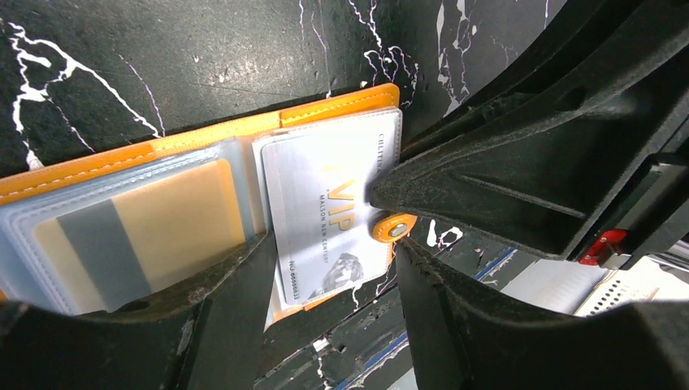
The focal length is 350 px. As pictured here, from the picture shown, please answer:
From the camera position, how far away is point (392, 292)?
24.2 cm

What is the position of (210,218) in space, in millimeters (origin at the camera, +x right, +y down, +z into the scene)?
(-45, 7, 122)

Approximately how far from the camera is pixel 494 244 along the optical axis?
1.013 feet

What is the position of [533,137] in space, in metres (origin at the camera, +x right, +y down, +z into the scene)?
(0.068, -0.021, 0.121)

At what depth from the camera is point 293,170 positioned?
13.0 cm

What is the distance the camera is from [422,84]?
16.8 centimetres

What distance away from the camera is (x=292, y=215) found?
14.1 cm

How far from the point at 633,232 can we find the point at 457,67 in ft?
0.35

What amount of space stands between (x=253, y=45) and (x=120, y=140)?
0.05 m

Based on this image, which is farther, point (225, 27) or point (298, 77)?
point (298, 77)

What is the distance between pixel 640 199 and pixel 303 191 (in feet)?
0.38

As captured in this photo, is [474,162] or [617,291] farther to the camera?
[617,291]

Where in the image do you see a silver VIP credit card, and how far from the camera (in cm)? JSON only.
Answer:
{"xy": [325, 215], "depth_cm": 14.9}

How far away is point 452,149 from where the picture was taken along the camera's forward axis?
0.426ft

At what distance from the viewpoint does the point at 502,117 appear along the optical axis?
12.3 cm

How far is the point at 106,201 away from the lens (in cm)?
10.1

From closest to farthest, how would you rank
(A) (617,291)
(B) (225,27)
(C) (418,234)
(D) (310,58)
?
(B) (225,27) < (D) (310,58) < (C) (418,234) < (A) (617,291)

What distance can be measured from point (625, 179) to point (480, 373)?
0.299 ft

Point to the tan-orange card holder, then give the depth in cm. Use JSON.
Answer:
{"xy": [203, 134], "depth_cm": 11.4}
